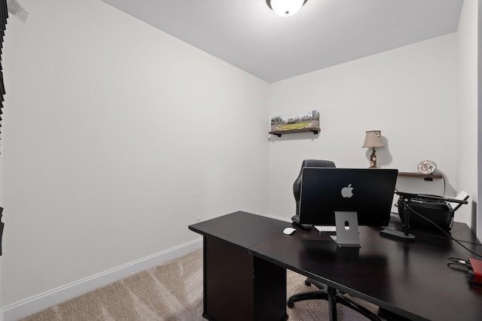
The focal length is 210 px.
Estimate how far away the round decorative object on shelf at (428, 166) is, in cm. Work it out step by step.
Endpoints: (417, 167), (436, 167)
Real size ≈ 23.2 cm
Size in the image = 436 − 417 = 19 px
Depth = focal length × real size / size in the image = 210 × 23.2 / 19 = 256.4 cm
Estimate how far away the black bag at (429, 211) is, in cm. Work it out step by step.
Endpoints: (397, 211), (453, 217)
Real size ≈ 37.8 cm
Size in the image = √((453 − 397)² + (217 − 211)²) = 56 px
Depth = focal length × real size / size in the image = 210 × 37.8 / 56 = 141.7 cm
